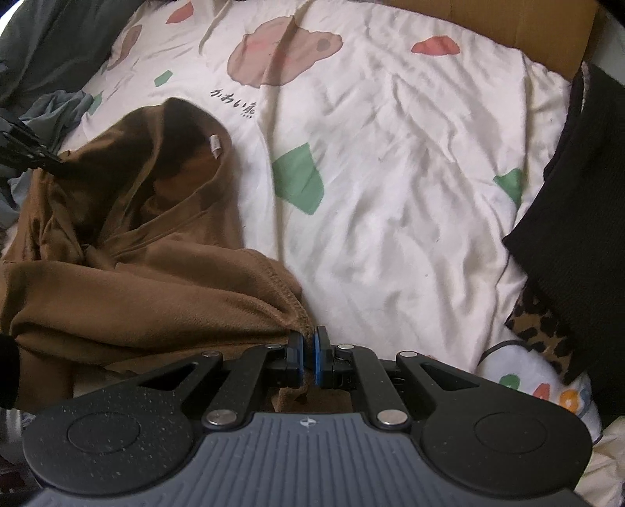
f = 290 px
Prompt: Is point column 146, row 358 further back in the scene than point column 326, row 81? Return a boolean.
Response: False

Prompt: Q: distance between point column 146, row 358 and the cream bedsheet at column 410, row 176?
Response: Approx. 238 mm

Prompt: What's the distance between the leopard-print cloth at column 539, row 332 and the small white label at column 215, row 146?
Response: Approx. 307 mm

Prompt: If I'm looking through this camera, how far away is the leopard-print cloth at column 539, row 332?
Response: Approx. 148 mm

Prompt: i need the depth for the small white label at column 215, row 146
Response: Approx. 247 mm

Prompt: Which is closer to where the photo was taken from, point column 369, row 379 or the cream bedsheet at column 410, row 176?
Response: Point column 369, row 379

Prompt: Would you say point column 259, row 282 or point column 102, row 229 is farther from the camera?
Response: Point column 102, row 229

